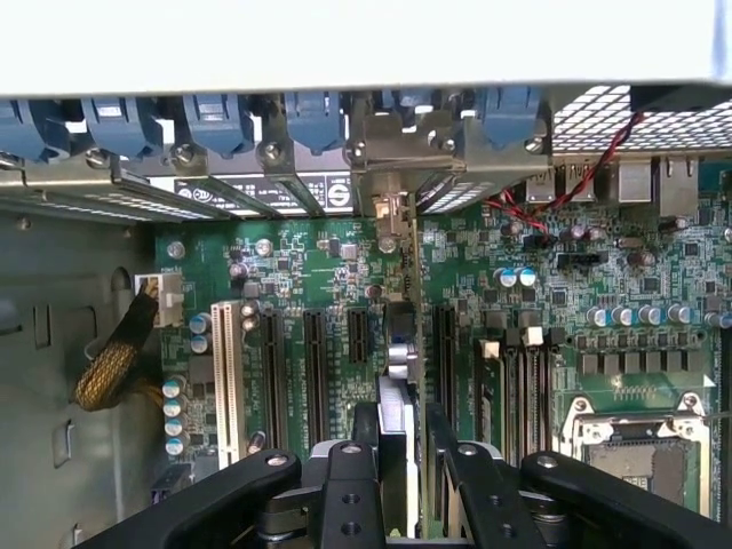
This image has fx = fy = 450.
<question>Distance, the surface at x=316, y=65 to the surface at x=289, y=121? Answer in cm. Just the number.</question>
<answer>3.1</answer>
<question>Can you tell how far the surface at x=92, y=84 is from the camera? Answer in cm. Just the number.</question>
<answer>6.2</answer>
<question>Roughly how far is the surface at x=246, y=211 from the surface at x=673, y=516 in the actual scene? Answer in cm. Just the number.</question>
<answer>16.7</answer>
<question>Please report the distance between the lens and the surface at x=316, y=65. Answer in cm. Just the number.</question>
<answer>6.2</answer>
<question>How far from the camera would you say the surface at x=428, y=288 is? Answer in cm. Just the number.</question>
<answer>21.6</answer>
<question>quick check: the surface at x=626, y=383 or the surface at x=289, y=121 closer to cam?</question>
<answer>surface at x=289, y=121</answer>
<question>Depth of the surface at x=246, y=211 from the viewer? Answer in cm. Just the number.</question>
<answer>18.8</answer>
